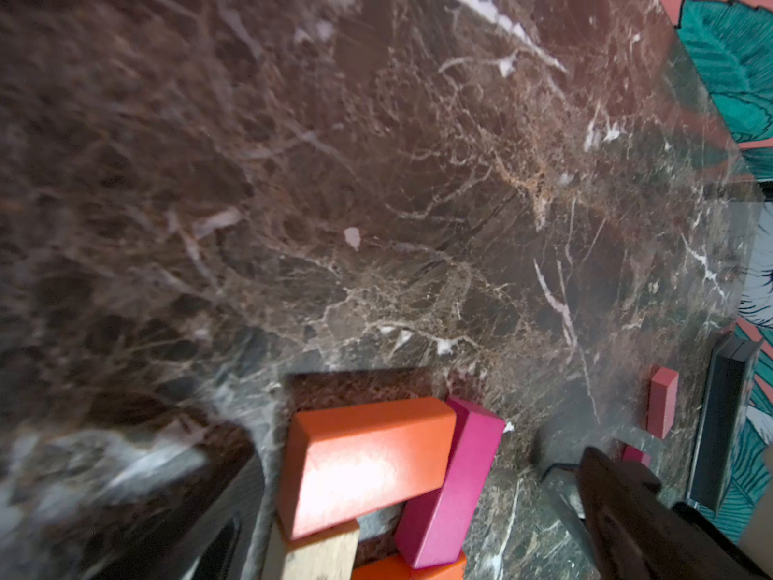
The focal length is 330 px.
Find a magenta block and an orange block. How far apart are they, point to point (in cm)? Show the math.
Magenta block: at (664, 383), depth ≈ 31.5 cm
Orange block: at (367, 456), depth ≈ 10.4 cm
Gap in the image plane ≈ 25.9 cm
Depth gap = 31.5 - 10.4 = 21.1 cm
Straight-line distance = √(gap in the image plane² + depth gap²) = √(25.9² + 21.1²) = 33.4 cm
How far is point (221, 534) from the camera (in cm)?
8.2
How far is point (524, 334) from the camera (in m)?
0.175
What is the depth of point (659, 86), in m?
0.231
